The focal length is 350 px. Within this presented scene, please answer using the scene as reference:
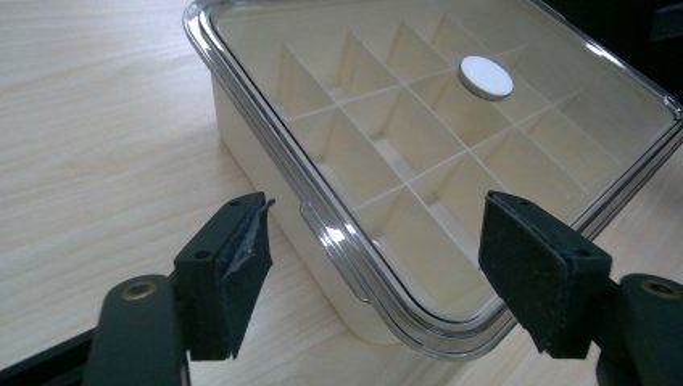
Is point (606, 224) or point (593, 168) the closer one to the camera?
point (606, 224)

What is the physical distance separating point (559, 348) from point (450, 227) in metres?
0.178

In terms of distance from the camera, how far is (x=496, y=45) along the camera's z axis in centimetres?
32.2

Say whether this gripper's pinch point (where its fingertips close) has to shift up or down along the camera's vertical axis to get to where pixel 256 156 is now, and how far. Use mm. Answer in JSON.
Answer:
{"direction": "up", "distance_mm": 28}

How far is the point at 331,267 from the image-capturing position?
170mm

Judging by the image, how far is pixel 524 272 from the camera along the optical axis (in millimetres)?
79

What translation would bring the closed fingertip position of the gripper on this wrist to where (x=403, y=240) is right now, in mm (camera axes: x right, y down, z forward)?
(27, 20, 93)

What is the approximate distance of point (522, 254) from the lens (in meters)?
0.079

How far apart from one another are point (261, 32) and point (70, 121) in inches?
5.09

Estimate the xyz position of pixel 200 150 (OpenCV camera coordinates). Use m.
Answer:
(-0.091, -0.028, 0.225)

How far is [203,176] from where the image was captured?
8.51 inches

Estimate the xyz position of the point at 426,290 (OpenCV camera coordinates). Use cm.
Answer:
(5.0, 5.7, 20.6)

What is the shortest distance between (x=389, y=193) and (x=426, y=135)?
7.5 centimetres

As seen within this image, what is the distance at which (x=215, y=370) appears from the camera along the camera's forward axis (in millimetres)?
163

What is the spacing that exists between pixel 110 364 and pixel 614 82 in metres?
0.357

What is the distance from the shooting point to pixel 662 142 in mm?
217

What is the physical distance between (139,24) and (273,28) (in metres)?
0.130

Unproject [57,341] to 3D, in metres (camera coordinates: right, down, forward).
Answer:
(-0.125, 0.065, 0.152)

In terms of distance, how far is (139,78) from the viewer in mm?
243

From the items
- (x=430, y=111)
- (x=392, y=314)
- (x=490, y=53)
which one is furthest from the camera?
(x=490, y=53)

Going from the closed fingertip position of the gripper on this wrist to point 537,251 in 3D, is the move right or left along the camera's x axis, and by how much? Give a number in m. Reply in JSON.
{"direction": "right", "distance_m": 0.032}

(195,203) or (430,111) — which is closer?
(195,203)

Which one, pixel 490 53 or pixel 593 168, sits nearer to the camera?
pixel 593 168

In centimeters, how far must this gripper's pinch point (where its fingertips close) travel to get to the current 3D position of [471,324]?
5.3

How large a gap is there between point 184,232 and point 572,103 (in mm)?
324

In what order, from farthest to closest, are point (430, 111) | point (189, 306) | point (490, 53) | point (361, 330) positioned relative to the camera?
1. point (490, 53)
2. point (430, 111)
3. point (361, 330)
4. point (189, 306)

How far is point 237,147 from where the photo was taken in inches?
8.36
